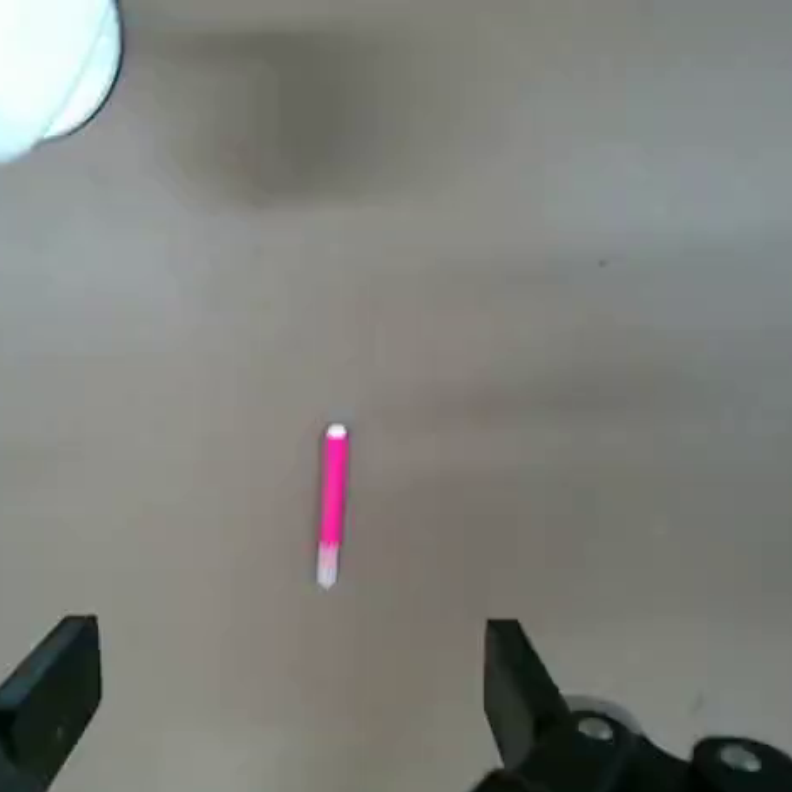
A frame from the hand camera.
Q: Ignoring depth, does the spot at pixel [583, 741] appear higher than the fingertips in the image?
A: No.
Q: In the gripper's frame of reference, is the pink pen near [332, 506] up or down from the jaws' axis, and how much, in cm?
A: You'd move 6.7 cm down.
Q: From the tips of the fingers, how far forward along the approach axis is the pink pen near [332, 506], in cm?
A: 35.8 cm from the fingertips.
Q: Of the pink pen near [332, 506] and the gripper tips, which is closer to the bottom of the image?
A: The gripper tips are nearer the bottom of the image than the pink pen near [332, 506].
